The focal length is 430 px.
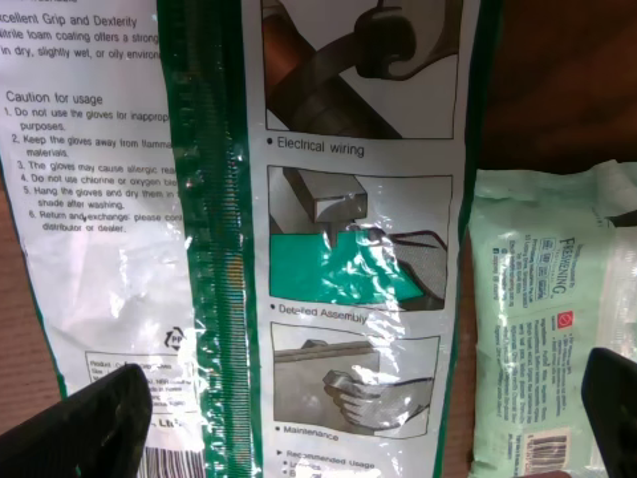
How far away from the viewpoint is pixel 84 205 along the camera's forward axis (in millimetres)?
127

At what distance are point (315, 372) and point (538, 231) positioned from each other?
0.258 ft

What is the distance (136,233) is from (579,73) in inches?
5.47

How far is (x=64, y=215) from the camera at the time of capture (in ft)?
0.422

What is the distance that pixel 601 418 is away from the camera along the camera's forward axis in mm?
84

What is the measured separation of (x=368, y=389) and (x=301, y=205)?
0.062 m

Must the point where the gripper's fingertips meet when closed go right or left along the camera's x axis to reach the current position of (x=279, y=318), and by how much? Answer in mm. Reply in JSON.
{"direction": "left", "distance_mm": 19}

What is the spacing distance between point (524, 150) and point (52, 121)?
0.445 ft

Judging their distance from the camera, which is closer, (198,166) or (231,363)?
(198,166)

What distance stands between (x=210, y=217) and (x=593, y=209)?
109 millimetres

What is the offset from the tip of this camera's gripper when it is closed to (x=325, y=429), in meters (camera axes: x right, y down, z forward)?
(-0.005, 0.028, 0.047)

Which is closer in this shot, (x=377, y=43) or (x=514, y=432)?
(x=377, y=43)

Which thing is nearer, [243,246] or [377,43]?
[377,43]

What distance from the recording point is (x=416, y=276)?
0.118 meters

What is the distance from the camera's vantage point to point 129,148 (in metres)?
0.119

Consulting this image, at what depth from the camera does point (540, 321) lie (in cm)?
12.7

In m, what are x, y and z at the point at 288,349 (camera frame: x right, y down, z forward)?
(-0.009, 0.034, 0.133)

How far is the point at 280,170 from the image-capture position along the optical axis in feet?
0.373

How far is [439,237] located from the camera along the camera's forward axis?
115 mm

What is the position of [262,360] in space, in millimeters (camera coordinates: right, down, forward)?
(-17, 38, 136)

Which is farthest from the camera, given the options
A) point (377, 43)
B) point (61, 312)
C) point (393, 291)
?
point (61, 312)

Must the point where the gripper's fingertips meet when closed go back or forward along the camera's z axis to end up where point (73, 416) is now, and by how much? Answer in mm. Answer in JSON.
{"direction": "back", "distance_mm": 19}

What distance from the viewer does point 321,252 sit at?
119mm

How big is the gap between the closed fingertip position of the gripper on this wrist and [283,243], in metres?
0.046

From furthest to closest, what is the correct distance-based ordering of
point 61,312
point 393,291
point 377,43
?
point 61,312, point 393,291, point 377,43

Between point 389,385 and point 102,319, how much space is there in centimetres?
9.1

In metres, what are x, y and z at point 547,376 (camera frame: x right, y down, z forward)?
(0.075, 0.045, 0.134)
